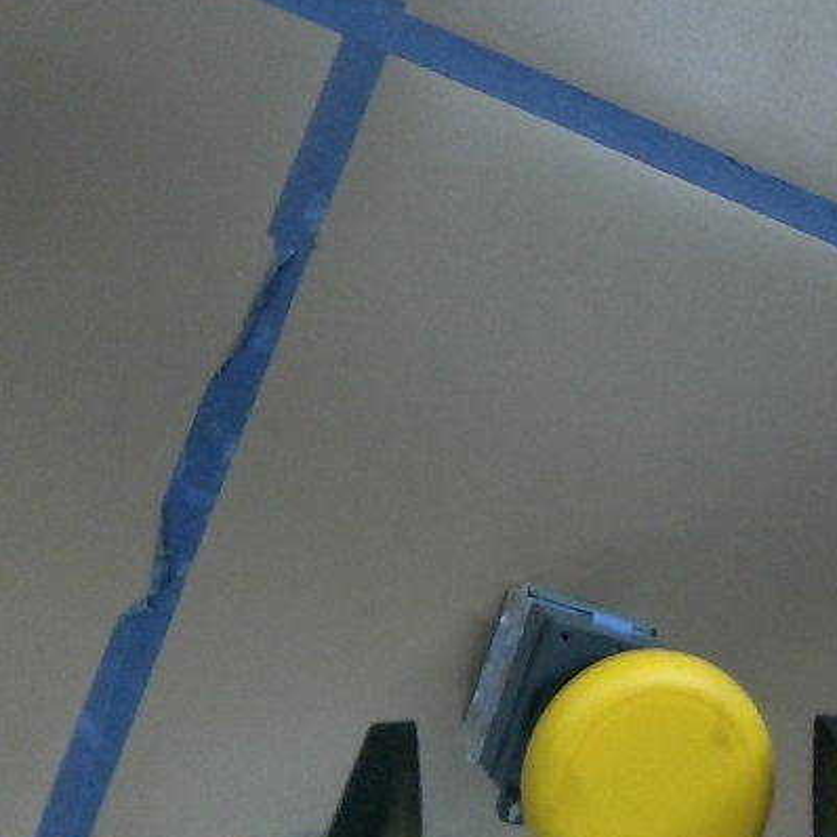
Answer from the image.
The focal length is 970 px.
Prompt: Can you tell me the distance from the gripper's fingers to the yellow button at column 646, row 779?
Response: The gap is 1.5 cm.

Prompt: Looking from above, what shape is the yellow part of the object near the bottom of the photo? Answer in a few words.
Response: Round, like a disc

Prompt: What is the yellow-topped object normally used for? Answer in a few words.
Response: Being pressed to trigger something

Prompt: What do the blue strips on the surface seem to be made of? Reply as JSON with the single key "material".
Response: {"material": "adhesive tape"}

